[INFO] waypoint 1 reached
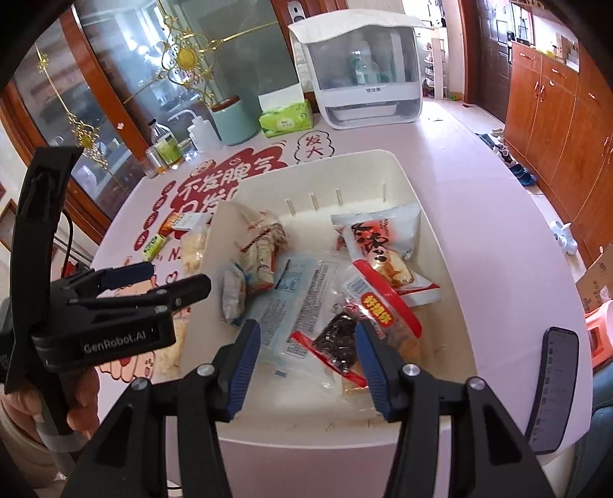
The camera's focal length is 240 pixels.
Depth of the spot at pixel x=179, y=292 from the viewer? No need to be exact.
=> From where the picture was taken, the spot at pixel x=179, y=292 is about 131 mm away.
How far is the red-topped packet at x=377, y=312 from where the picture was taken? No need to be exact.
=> The red-topped packet at x=377, y=312 appears at a camera distance of 173 mm.
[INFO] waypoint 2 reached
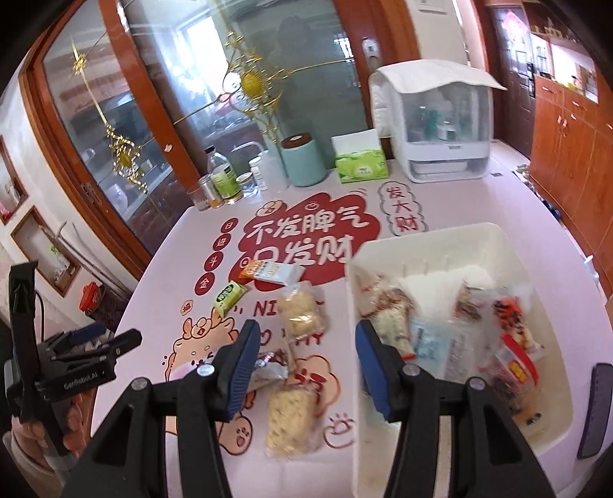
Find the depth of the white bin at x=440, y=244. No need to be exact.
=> From the lens, the white bin at x=440, y=244 is about 300 mm away.
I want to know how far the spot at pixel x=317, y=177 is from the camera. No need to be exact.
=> In this image, the depth of the spot at pixel x=317, y=177 is roughly 623 mm.
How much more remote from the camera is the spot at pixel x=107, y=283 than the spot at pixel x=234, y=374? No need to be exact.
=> Taking the spot at pixel x=234, y=374 as the reference, the spot at pixel x=107, y=283 is farther away by 1078 mm.
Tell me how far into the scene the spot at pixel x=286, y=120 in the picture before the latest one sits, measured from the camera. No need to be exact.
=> The z-distance from the camera to the spot at pixel x=286, y=120 in the picture before the latest one is 517 mm.
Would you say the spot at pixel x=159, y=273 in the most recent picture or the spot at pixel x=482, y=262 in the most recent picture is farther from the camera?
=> When the spot at pixel x=159, y=273 in the most recent picture and the spot at pixel x=482, y=262 in the most recent picture are compared by camera distance, the farther is the spot at pixel x=159, y=273 in the most recent picture.
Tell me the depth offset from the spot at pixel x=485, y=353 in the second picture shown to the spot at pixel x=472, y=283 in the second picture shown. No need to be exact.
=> The spot at pixel x=472, y=283 in the second picture shown sits deeper in the scene than the spot at pixel x=485, y=353 in the second picture shown, by 110 mm.
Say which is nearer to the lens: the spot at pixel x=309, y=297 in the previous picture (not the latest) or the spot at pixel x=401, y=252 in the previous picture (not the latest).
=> Weighing the spot at pixel x=309, y=297 in the previous picture (not the latest) against the spot at pixel x=401, y=252 in the previous picture (not the latest) for camera distance, the nearer is the spot at pixel x=401, y=252 in the previous picture (not the latest).
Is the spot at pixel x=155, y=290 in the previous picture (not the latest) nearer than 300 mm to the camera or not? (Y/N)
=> Y.
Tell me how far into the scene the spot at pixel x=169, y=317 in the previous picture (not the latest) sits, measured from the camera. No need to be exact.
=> The distance from the camera to the spot at pixel x=169, y=317 in the previous picture (not the latest) is 98 mm.
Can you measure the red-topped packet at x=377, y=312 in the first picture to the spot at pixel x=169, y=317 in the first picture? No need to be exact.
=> The vector from the red-topped packet at x=377, y=312 in the first picture to the spot at pixel x=169, y=317 in the first picture has a length of 144 mm.
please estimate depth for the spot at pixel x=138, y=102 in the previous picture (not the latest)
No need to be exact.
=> The spot at pixel x=138, y=102 in the previous picture (not the latest) lies at roughly 509 mm from the camera.
